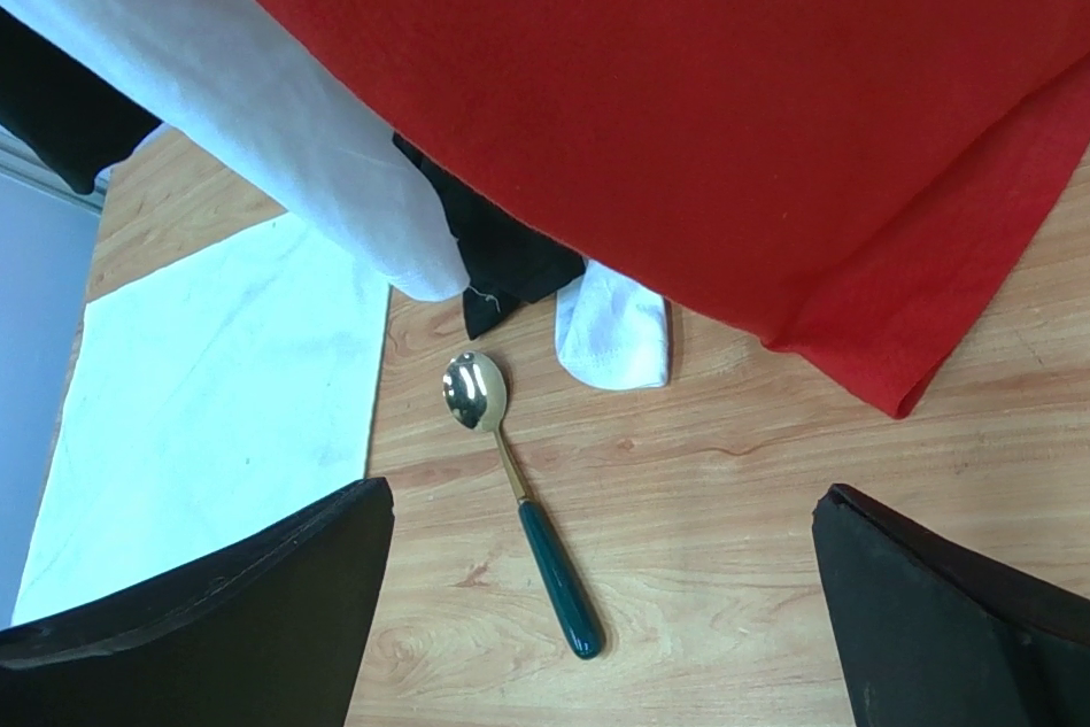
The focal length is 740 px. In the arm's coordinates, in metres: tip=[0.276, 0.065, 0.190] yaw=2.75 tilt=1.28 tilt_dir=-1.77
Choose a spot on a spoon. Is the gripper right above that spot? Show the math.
Spoon: at (476, 392)
Spot straight below the gripper: (849, 581)
Error right in the image ≈ -0.189 m
Error up in the image ≈ 0.115 m
Image right, in the arm's axes = (cos(yaw), sin(yaw)) = (cos(2.75), sin(2.75)) = (-0.924, 0.382)
Image up, in the arm's axes = (-sin(yaw), cos(yaw)) = (-0.382, -0.924)
Move = error right × image right + error up × image up = -0.189 × (-0.924, 0.382) + 0.115 × (-0.382, -0.924) = (0.131, -0.178) m
New position = tip + move = (0.276, 0.065) + (0.131, -0.178) = (0.407, -0.113) m
Distance to move = √(0.131² + (-0.178)²) = 0.221 m
Lined up (within 0.02 m)? 0.221 ≥ 0.02, so no
